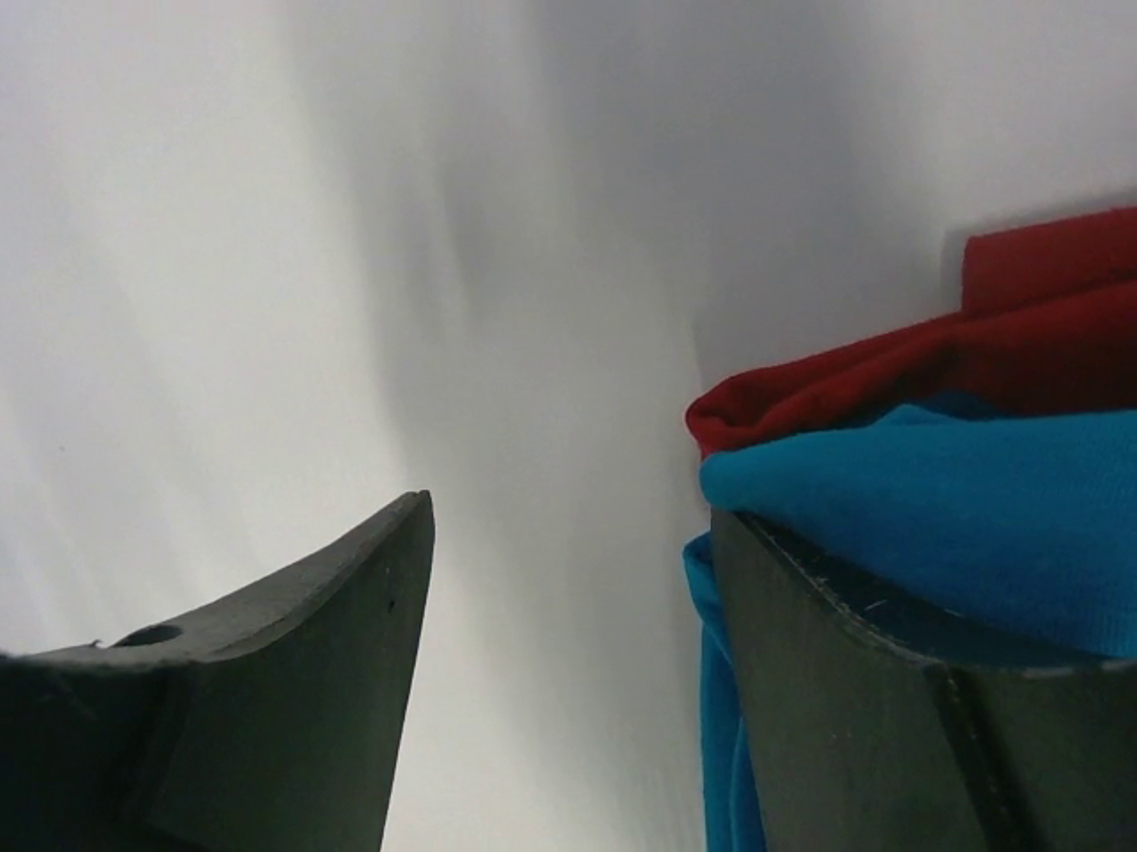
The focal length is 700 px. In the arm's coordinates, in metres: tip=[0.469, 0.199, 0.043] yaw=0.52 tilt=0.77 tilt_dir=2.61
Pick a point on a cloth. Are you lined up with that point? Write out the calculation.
Cloth: pixel (1040, 341)
Going straight down, the gripper lands at: (605, 485)
Gap right in the picture ~ 0.081 m
Gap up in the picture ~ 0.039 m
Picture right, in the arm's axes = (cos(yaw), sin(yaw)) = (cos(0.52), sin(0.52)) = (0.868, 0.497)
Picture up, in the arm's axes = (-sin(yaw), cos(yaw)) = (-0.497, 0.868)
Move = gap right * picture right + gap up * picture up = 0.081 * (0.868, 0.497) + 0.039 * (-0.497, 0.868) = (0.051, 0.074) m
New position = tip + move = (0.469, 0.199) + (0.051, 0.074) = (0.520, 0.273) m
Distance to move = sqrt(0.051**2 + 0.074**2) = 0.090 m
Lined up (within 0.02 m)? 0.090 >= 0.02, so no
